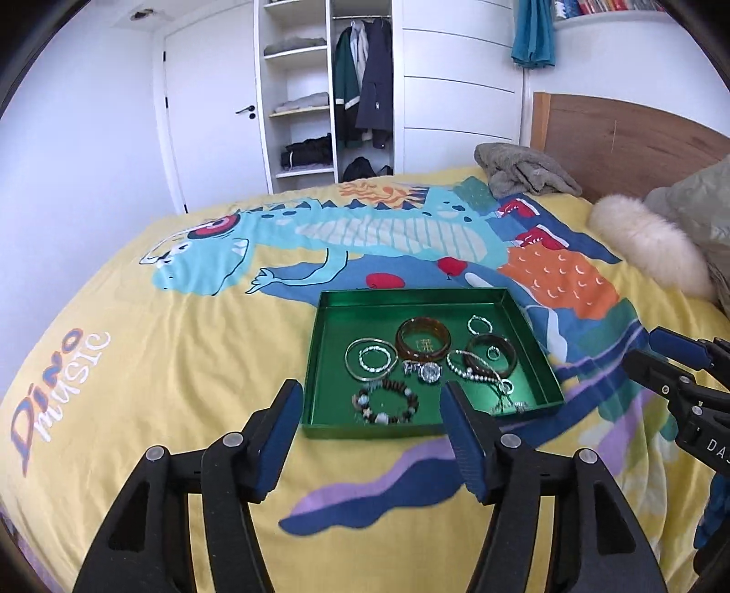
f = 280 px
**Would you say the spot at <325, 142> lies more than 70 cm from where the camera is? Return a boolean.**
True

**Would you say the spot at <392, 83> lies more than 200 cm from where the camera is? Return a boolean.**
False

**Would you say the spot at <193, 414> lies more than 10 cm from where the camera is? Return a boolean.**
True

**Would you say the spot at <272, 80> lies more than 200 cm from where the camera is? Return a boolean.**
False

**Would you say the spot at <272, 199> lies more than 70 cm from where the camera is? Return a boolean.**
True

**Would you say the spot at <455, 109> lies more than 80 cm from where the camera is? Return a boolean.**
True

